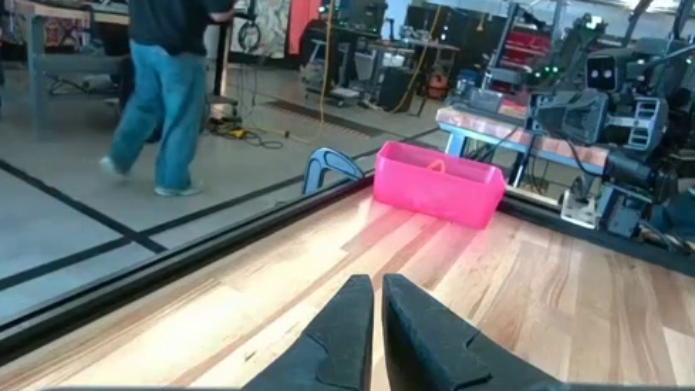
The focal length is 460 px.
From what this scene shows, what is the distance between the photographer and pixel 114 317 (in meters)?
0.332

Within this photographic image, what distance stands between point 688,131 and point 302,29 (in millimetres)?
4668

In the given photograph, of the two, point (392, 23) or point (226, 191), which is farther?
point (392, 23)

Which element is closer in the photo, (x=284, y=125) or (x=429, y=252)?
(x=429, y=252)

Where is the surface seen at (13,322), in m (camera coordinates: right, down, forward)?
(-0.214, 0.081, 0.284)

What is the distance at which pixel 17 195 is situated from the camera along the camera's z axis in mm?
2209

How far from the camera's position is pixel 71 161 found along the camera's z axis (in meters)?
2.738

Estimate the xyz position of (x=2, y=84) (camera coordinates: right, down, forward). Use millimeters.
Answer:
(-2453, -786, 3229)

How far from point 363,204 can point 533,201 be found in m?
0.314

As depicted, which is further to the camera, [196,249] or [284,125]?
[284,125]

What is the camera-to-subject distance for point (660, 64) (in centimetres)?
57.3

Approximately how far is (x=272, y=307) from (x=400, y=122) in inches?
188.28

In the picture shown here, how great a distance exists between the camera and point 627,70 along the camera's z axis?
0.554 m

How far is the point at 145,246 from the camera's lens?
6.589ft

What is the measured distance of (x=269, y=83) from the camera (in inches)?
202.83

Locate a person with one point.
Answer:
(172, 56)

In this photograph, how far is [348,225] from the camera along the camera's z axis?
57.9 centimetres

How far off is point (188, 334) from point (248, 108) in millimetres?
4671
